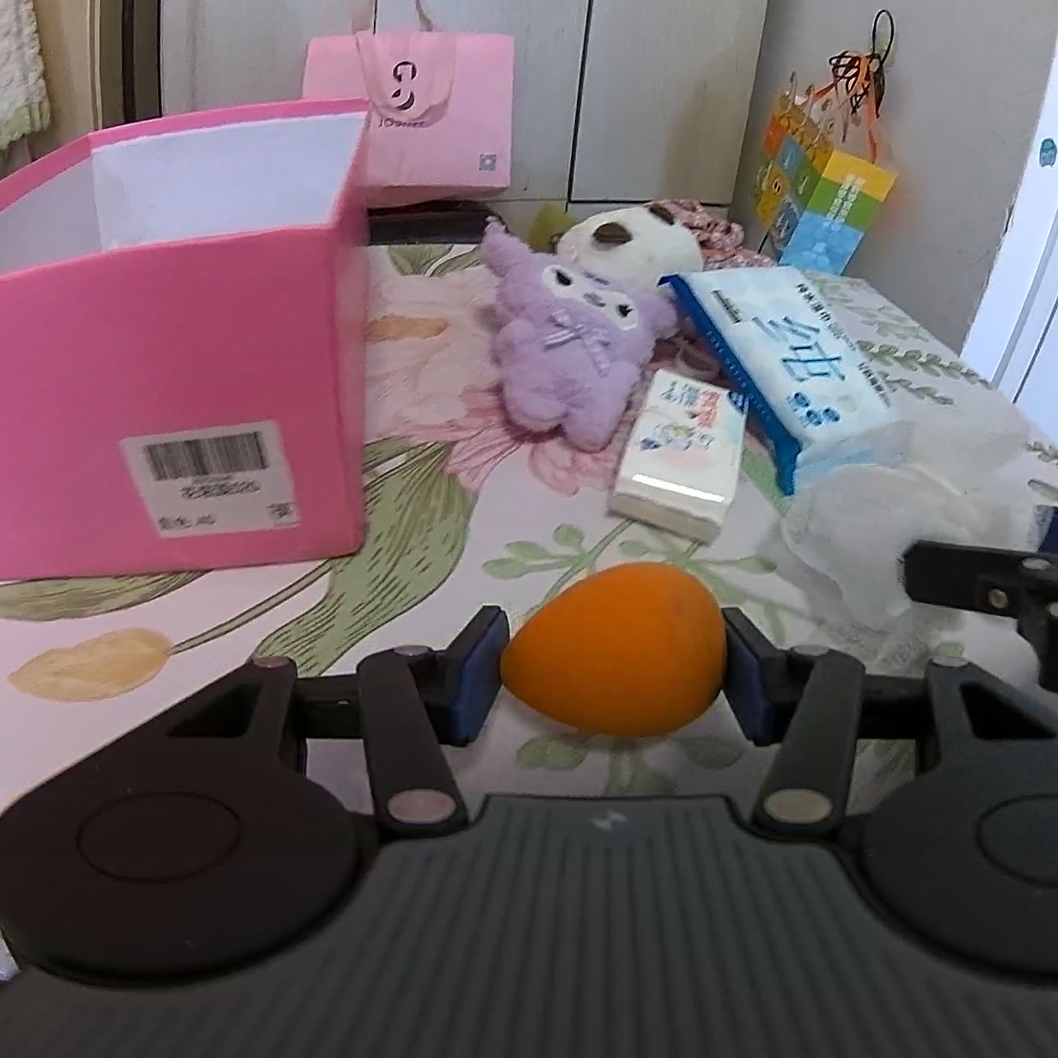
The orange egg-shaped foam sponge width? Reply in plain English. Something like 5 cm.
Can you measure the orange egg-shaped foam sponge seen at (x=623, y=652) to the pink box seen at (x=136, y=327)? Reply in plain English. Straight line: 14 cm.
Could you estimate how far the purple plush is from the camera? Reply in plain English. About 26 cm from the camera.
